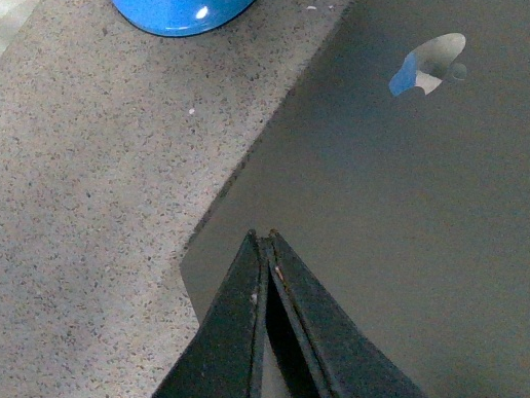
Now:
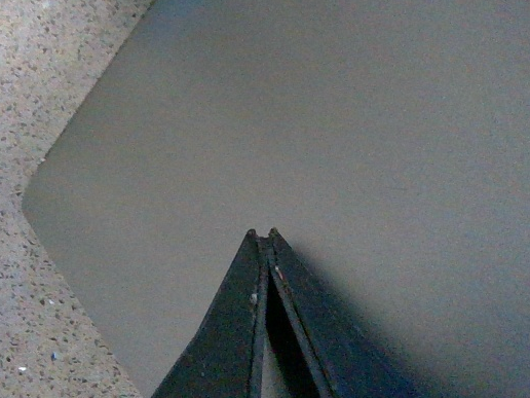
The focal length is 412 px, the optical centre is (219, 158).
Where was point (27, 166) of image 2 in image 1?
[180, 237]
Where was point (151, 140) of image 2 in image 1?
[278, 222]
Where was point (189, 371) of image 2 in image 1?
on the gripper
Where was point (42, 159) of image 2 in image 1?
[191, 233]
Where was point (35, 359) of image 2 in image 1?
hidden
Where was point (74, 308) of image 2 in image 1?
hidden
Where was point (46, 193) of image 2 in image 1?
[197, 259]
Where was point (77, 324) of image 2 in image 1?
hidden
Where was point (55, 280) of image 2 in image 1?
hidden
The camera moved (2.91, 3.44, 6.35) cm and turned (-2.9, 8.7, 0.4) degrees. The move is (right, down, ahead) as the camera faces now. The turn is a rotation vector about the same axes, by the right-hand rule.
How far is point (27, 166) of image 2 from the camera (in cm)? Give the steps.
In image 1: (180, 237)
Lens distortion: small
With the camera's turn undone = (180, 237) rotated by (2.9, -8.7, -0.4) degrees = (117, 218)
Parallax in x = 117 - 27 = 90 px
Pixels from centre = 117 - 219 = -102 px
Depth = (focal length * move right - pixels from centre * move ahead) / parallax = (412 * 2.91 - (-102) * 6.35) / 90 = (1198.92 - (-647.7)) / 90 = 1846.62 / 90 = 20.5 cm
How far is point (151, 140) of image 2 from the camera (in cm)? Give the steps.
In image 1: (278, 222)
Lens distortion: small
With the camera's turn undone = (278, 222) rotated by (2.9, -8.7, -0.4) degrees = (215, 200)
Parallax in x = 215 - 151 = 64 px
Pixels from centre = 215 - 219 = -4 px
Depth = (focal length * move right - pixels from centre * move ahead) / parallax = (412 * 2.91 - (-4) * 6.35) / 64 = (1198.92 - (-25.4)) / 64 = 1224.32 / 64 = 19.1 cm
